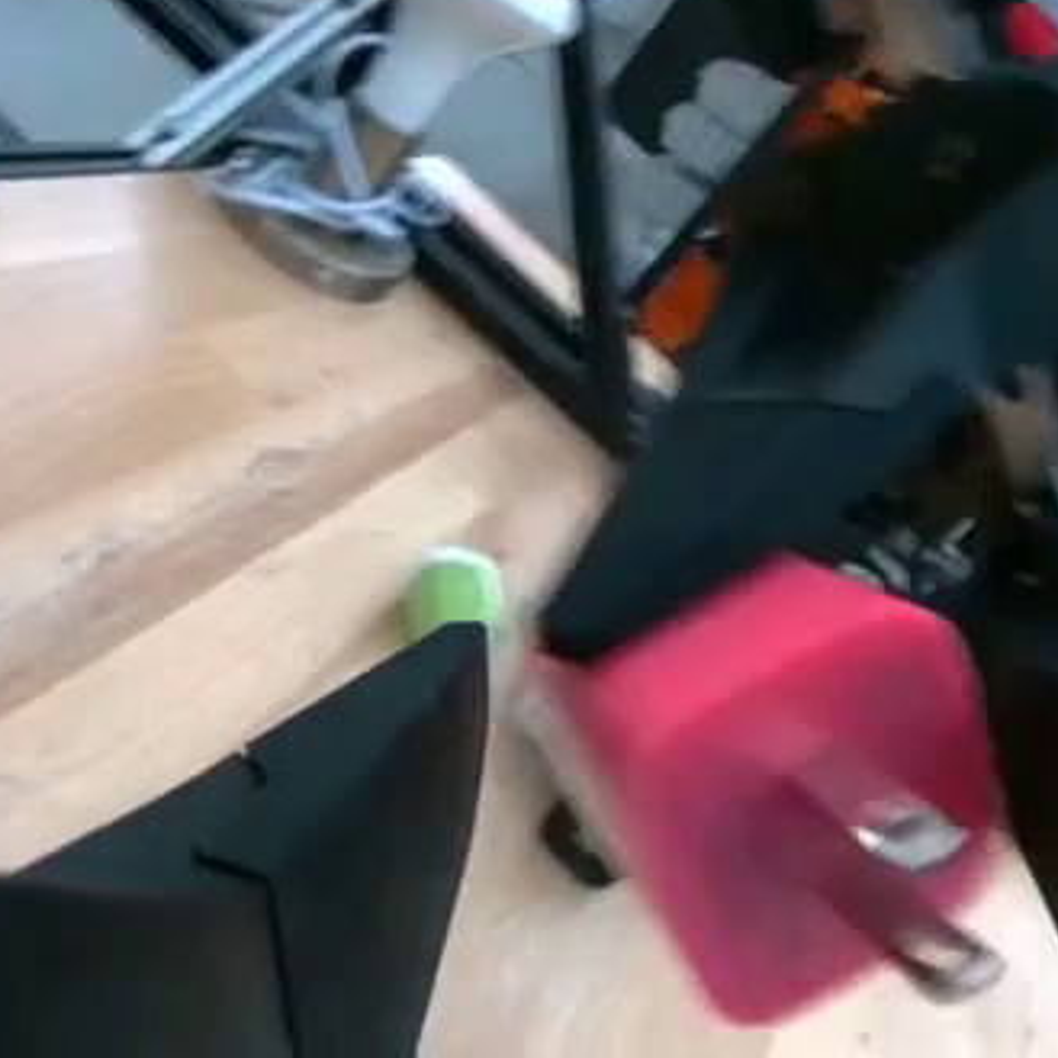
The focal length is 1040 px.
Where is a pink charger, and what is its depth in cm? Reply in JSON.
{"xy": [779, 741], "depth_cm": 9.3}
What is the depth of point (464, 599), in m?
0.359
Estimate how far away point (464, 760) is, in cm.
9.5
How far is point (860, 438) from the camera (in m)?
0.113
